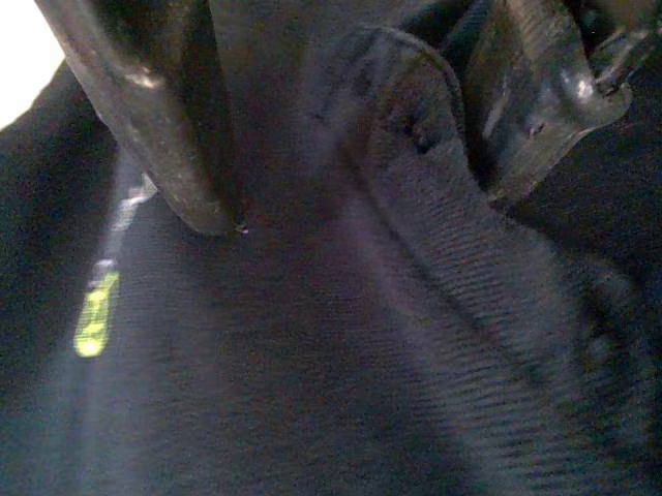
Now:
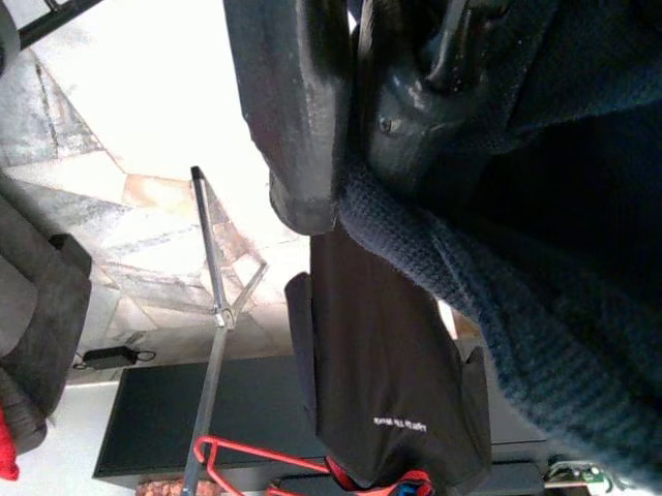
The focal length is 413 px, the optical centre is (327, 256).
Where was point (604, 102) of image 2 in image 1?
moved
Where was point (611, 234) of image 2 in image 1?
moved
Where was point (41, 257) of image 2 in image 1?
out of view
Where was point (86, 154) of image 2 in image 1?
out of view
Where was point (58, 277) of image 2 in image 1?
out of view
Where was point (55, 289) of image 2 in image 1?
out of view
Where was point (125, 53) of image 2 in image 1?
out of view
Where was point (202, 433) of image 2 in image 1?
out of view
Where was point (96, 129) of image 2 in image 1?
out of view
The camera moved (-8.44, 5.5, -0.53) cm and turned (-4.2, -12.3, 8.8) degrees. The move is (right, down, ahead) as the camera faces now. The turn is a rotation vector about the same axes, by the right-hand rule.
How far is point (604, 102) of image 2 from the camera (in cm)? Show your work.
In image 1: it moved, so can't triangulate
Estimated depth ≈ 6.5 cm
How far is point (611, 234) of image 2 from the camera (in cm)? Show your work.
In image 1: it moved, so can't triangulate
Estimated depth ≈ 8.0 cm
